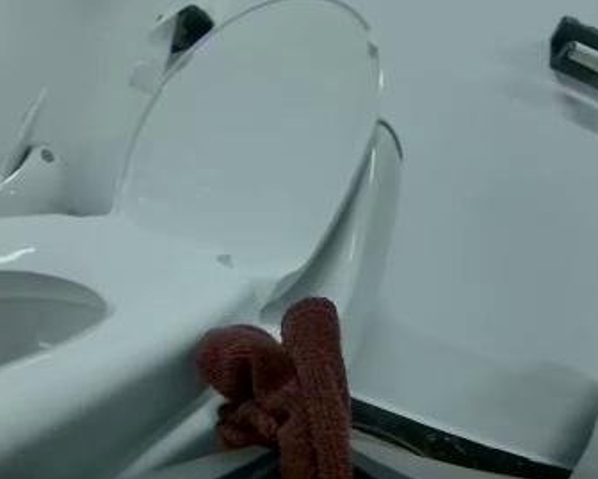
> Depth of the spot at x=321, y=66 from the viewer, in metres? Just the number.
0.309
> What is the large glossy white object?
a toilet
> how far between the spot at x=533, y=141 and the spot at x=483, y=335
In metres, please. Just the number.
0.458
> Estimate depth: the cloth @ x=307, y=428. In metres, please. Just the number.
0.069
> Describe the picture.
A reddish-brown cloth is held up beside a white toilet with its lid raised, against a pale wall.
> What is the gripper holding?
a reddish-brown cloth
